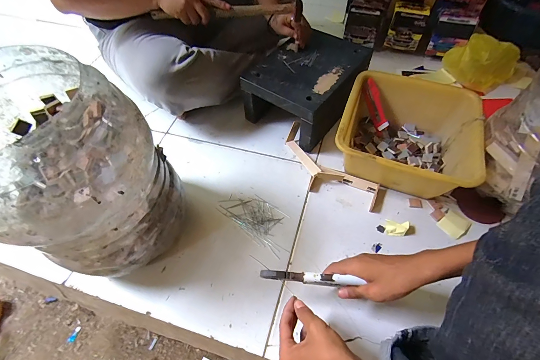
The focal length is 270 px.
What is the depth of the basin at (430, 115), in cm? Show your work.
Edge pixels: (335, 136), (483, 136)
Real size: about 33.5 cm
Apparent size = 483 - 335 = 148 px
Distance from the camera = focal length * real size / apparent size = 270 * 33.5 / 148 = 61.1 cm
